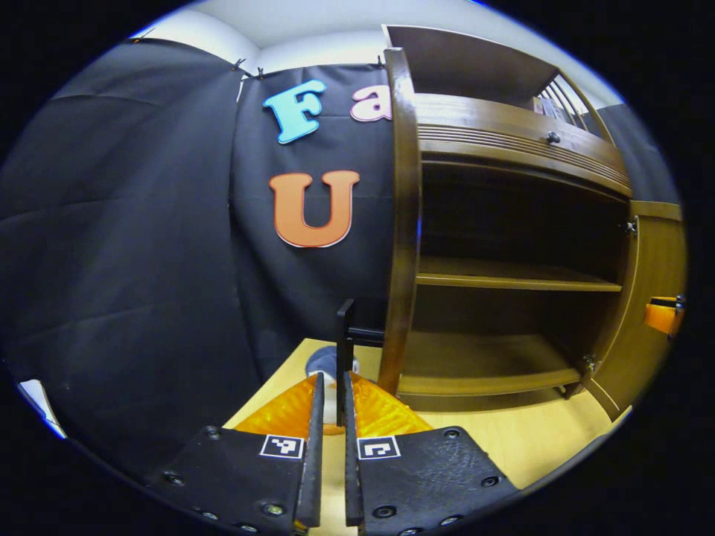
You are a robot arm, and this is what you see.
Looking at this photo, is the point at x=321, y=125 or the point at x=271, y=342 farther from where the picture was taken?
[a] the point at x=271, y=342 [b] the point at x=321, y=125
-> [a]
Check whether the point at x=516, y=177 lies at a greater depth than the point at x=275, y=283.
[a] No [b] Yes
-> [a]
Looking at this photo, what's the depth of the point at x=275, y=226?
[a] 77.1 cm [b] 121.7 cm [c] 192.0 cm
-> [a]
distance from camera to the point at x=329, y=284?
[a] 12.1 cm [b] 23.0 cm [c] 82.4 cm [d] 43.5 cm
-> [c]
How far is the point at x=240, y=284 away from the point at x=516, y=177?
[a] 162.9 cm [b] 88.2 cm
-> [b]
quick q: the point at x=240, y=284 under 50 cm from the cam?
[a] Yes [b] No
-> [b]
